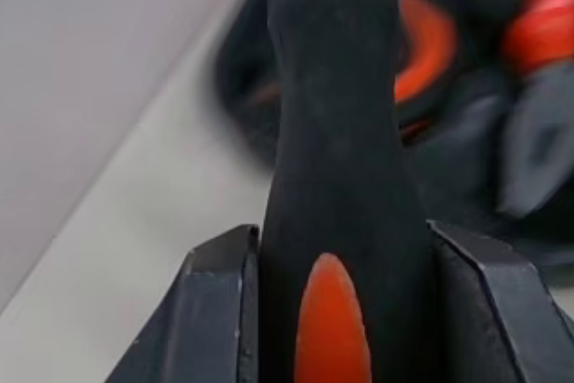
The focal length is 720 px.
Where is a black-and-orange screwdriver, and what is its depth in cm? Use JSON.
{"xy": [340, 373], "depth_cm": 7.6}
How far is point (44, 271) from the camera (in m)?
0.238
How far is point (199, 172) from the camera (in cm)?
24.0
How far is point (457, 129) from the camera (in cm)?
20.4
